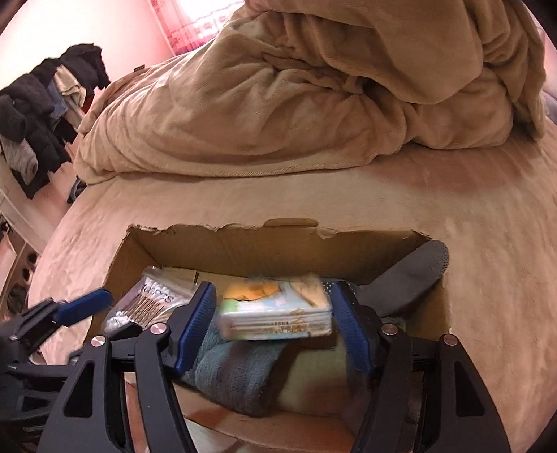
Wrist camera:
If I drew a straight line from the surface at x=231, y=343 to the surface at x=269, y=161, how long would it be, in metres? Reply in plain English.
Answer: The distance of the surface at x=231, y=343 from the surface at x=269, y=161 is about 0.234 metres.
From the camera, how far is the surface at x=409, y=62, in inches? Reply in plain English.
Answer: From the viewpoint of this photo, the surface at x=409, y=62 is 5.9 inches away.
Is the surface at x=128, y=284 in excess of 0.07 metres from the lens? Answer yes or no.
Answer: Yes.
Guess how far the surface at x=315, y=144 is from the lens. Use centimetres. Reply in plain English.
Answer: The z-distance from the camera to the surface at x=315, y=144 is 27.1 centimetres.
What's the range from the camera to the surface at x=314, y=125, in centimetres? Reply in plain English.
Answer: The surface at x=314, y=125 has a depth from the camera of 25.6 centimetres.
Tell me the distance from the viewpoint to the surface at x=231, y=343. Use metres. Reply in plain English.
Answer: From where the picture was taken, the surface at x=231, y=343 is about 0.130 metres away.
